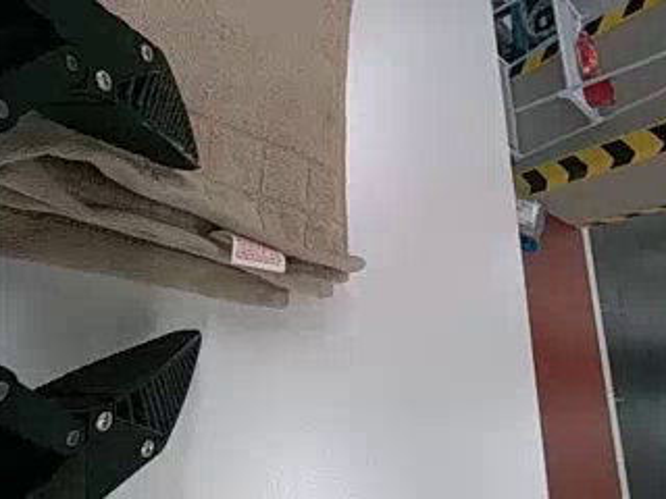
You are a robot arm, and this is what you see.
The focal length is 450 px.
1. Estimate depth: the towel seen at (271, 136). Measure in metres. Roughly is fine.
Approximately 0.26 metres.
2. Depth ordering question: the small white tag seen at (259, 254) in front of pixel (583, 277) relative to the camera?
Yes.
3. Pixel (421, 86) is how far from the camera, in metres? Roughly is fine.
Approximately 0.38 metres.
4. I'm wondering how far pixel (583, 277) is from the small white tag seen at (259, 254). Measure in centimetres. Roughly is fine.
Approximately 286 centimetres.
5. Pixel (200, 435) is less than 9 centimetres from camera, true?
No.
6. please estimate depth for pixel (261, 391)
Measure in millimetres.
Approximately 225 millimetres.
